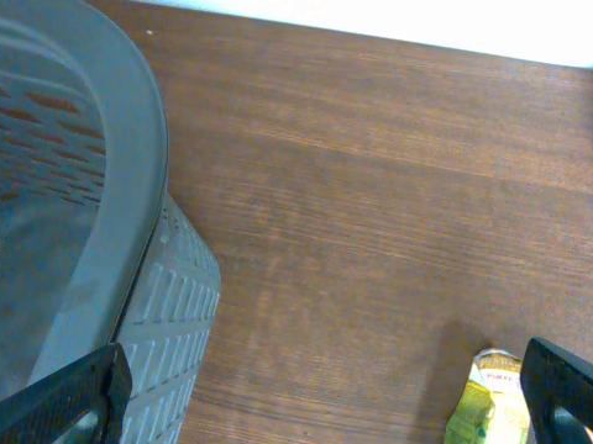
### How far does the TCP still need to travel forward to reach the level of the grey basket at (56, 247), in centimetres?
25.9 cm

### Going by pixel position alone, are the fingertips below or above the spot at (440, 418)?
above

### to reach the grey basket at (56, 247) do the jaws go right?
no

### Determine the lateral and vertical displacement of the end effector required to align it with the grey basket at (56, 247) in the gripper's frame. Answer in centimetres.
26.0 cm left; 11.5 cm down

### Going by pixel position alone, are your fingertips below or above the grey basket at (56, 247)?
below

